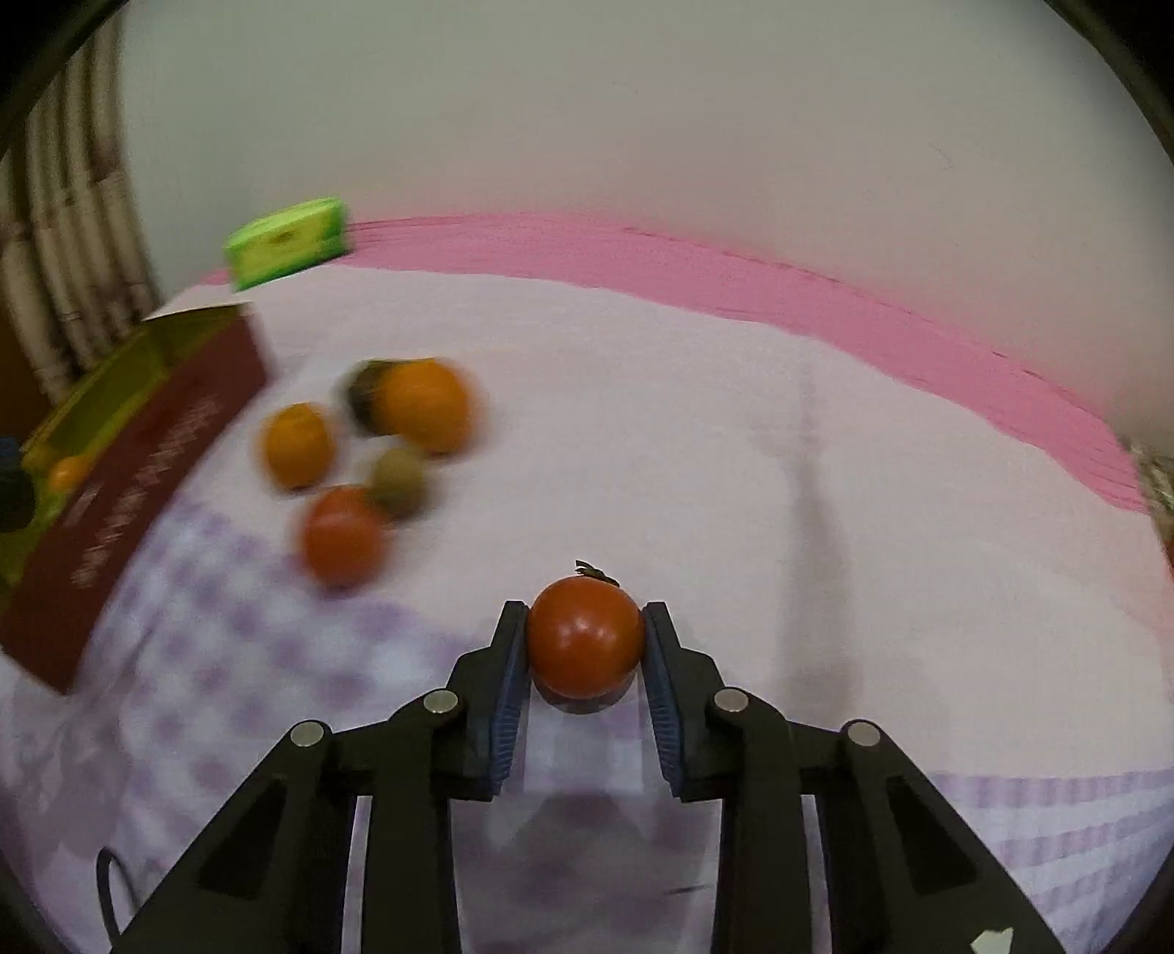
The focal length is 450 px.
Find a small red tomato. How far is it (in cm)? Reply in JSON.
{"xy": [585, 630], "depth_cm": 9.2}
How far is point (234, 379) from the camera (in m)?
0.181
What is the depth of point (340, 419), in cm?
18.7
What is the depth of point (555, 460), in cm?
17.3
